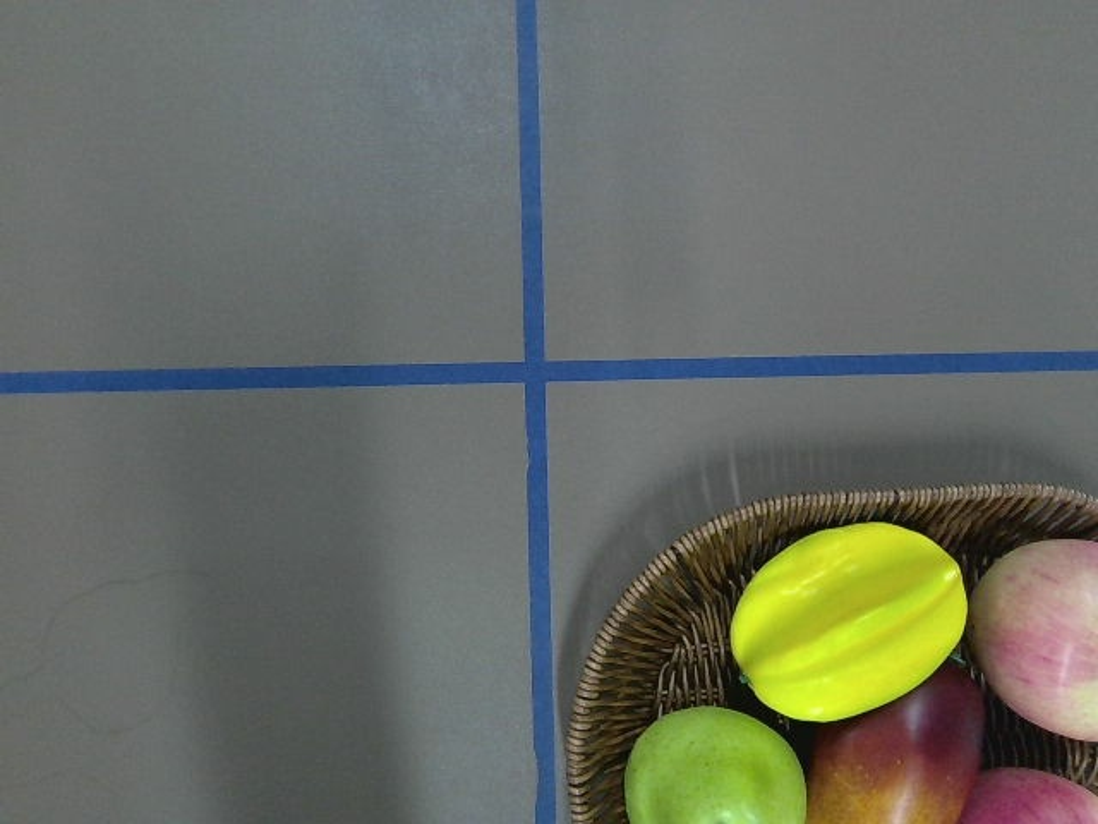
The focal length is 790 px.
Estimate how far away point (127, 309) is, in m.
0.37
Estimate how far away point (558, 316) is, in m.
0.38
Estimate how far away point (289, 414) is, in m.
0.37
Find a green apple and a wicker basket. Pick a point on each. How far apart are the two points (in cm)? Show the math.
Green apple: pixel (707, 764), depth ≈ 32.6 cm
Wicker basket: pixel (661, 660), depth ≈ 37.2 cm
Difference in the image plane ≈ 3.1 cm
Depth difference = 37.2 − 32.6 = 4.6 cm
Total distance = √(difference in the image plane² + depth difference²) = √(3.1² + 4.6²) = 5.5 cm
